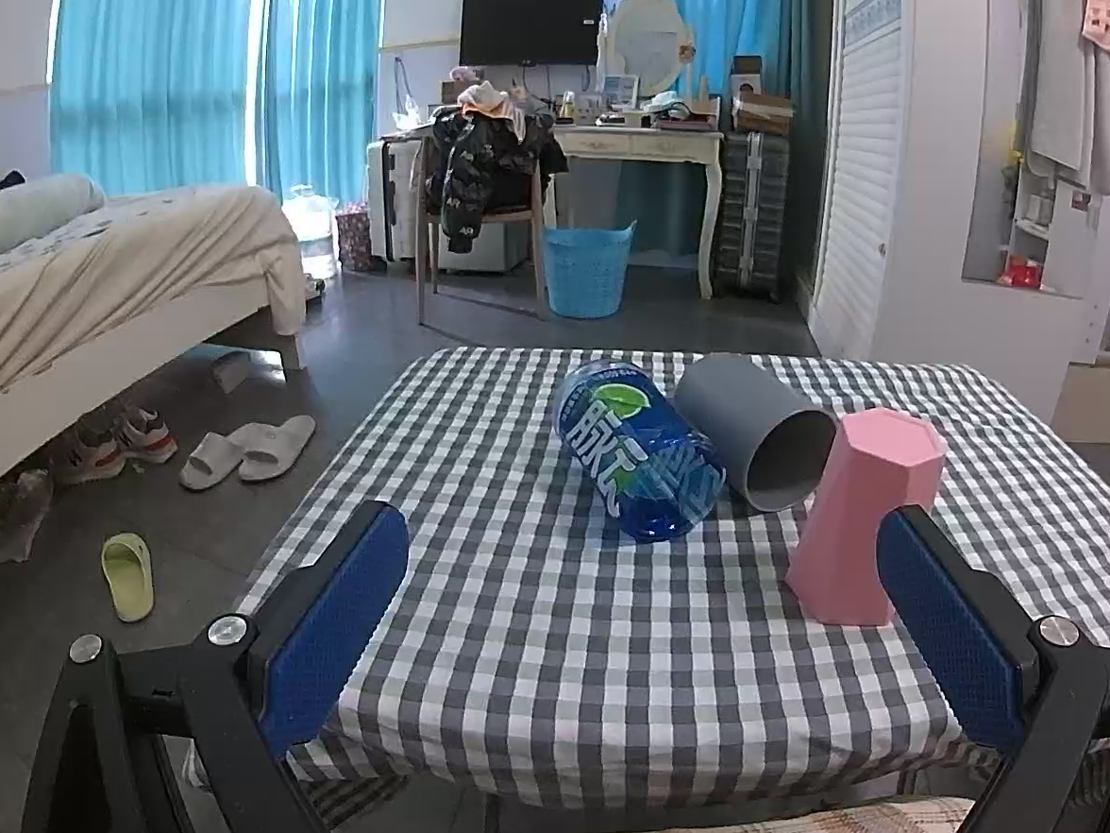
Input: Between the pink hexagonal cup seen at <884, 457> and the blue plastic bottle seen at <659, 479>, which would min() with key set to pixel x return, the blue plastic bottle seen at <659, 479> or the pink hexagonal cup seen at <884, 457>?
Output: the blue plastic bottle
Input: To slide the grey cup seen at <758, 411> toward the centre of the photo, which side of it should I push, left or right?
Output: right
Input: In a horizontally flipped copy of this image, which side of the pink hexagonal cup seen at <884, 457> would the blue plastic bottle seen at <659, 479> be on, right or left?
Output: right
